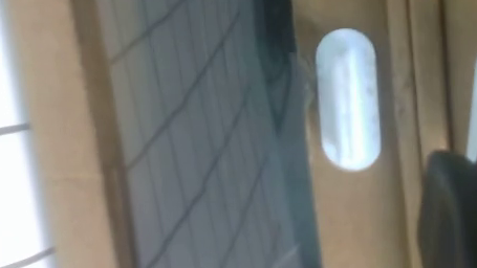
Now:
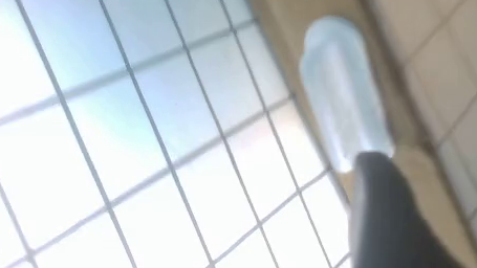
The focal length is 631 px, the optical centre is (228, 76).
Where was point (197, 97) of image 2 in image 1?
out of view
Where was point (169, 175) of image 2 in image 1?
out of view
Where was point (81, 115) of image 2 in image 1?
out of view
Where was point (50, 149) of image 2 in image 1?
out of view
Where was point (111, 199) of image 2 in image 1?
out of view
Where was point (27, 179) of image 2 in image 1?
out of view
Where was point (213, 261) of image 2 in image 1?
out of view
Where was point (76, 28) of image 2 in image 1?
out of view
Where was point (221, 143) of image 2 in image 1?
out of view
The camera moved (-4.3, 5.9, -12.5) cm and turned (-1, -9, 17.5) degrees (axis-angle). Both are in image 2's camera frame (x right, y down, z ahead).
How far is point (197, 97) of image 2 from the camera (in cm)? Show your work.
Match in image 1: out of view, so can't triangulate
Estimated depth ≈ 32.9 cm
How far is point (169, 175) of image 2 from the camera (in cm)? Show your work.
Match in image 1: out of view, so can't triangulate
Estimated depth ≈ 30.1 cm
